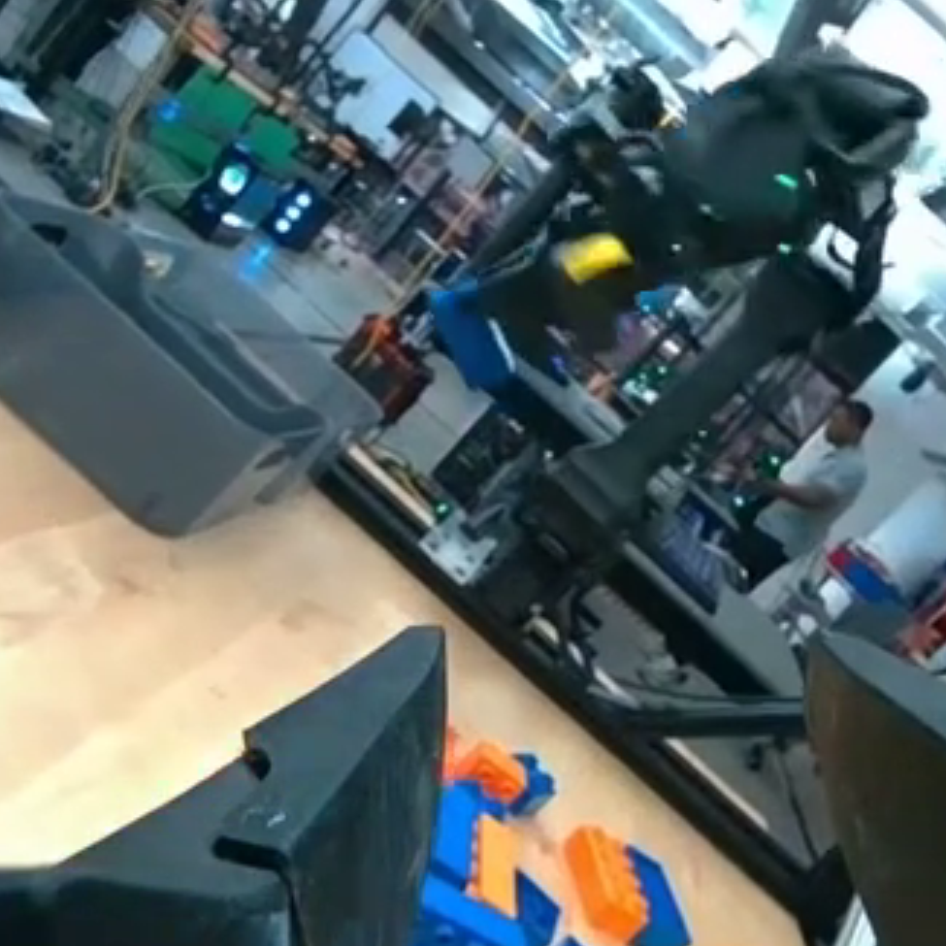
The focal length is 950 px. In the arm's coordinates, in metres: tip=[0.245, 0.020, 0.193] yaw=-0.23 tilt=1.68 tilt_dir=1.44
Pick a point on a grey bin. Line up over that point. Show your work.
Grey bin: pixel (196, 414)
Where the gripper would land: below the picture
Gap right in the picture ≈ -0.139 m
Gap up in the picture ≈ 0.397 m
Picture right, in the arm's axes = (cos(yaw), sin(yaw)) = (cos(-0.23), sin(-0.23)) = (0.974, -0.228)
Picture up, in the arm's axes = (-sin(yaw), cos(yaw)) = (0.228, 0.974)
Move = gap right × picture right + gap up × picture up = -0.139 × (0.974, -0.228) + 0.397 × (0.228, 0.974) = (-0.045, 0.418) m
Goal = tip + move = (0.245, 0.020) + (-0.045, 0.418) = (0.200, 0.438) m
Distance to move = √((-0.045)² + 0.418²) = 0.420 m
Already lined up (within 0.02 m)? 0.420 ≥ 0.02, so no
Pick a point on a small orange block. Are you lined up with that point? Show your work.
Small orange block: pixel (496, 842)
Where the gripper would land: below the picture
Gap right in the picture ≈ 0.112 m
Gap up in the picture ≈ 0.309 m
Picture right, in the arm's axes = (cos(yaw), sin(yaw)) = (cos(-0.23), sin(-0.23)) = (0.974, -0.228)
Picture up, in the arm's axes = (-sin(yaw), cos(yaw)) = (0.228, 0.974)
Move = gap right × picture right + gap up × picture up = 0.112 × (0.974, -0.228) + 0.309 × (0.228, 0.974) = (0.180, 0.275) m
Goal = tip + move = (0.245, 0.020) + (0.180, 0.275) = (0.425, 0.295) m
Distance to move = √(0.180² + 0.275²) = 0.329 m
Lined up (within 0.02 m)? 0.329 ≥ 0.02, so no
